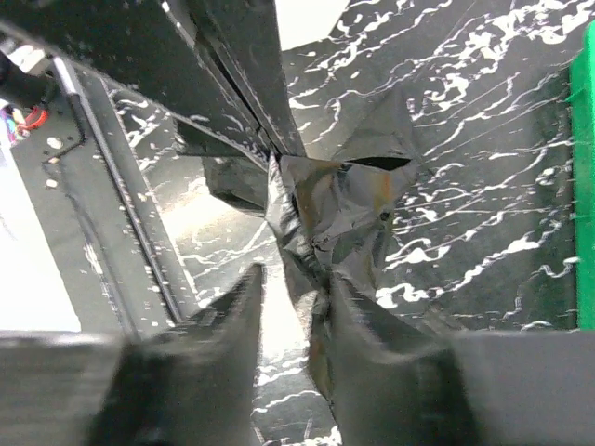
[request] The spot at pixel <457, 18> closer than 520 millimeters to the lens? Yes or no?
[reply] Yes.
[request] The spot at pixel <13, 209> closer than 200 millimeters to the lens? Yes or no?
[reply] No.
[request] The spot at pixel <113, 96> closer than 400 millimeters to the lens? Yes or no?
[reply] No.
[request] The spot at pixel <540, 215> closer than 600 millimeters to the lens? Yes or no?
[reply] Yes.
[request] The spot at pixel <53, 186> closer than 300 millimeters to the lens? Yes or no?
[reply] No.
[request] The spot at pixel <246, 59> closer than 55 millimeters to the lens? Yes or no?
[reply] No.
